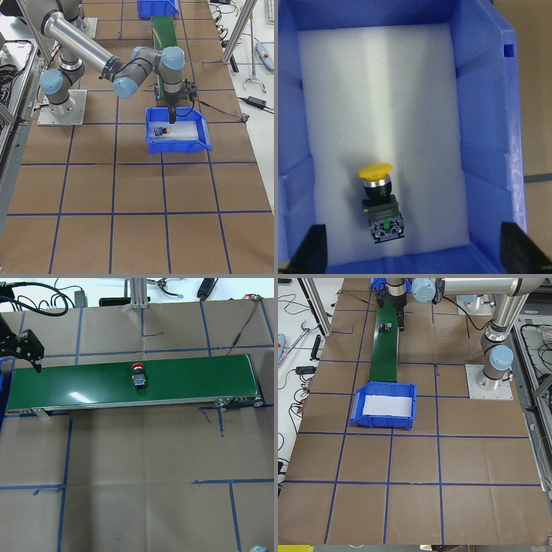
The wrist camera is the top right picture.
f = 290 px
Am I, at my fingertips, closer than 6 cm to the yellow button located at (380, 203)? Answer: no
